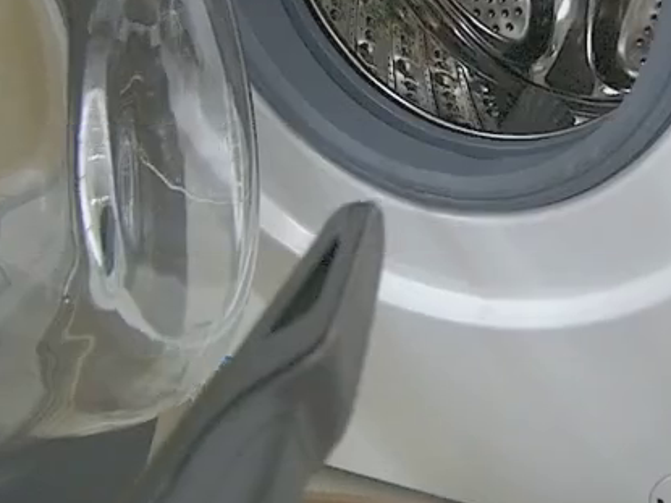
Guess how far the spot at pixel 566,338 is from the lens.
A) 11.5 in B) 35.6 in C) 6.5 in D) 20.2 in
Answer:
D
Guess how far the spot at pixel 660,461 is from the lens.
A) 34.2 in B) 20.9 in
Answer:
B
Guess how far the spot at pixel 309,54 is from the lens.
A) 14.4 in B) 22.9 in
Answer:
B
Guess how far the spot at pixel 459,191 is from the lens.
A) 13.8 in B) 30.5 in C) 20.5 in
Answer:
C
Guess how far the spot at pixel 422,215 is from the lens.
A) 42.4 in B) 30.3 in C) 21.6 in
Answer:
C
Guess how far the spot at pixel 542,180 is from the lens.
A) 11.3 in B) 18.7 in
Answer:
B
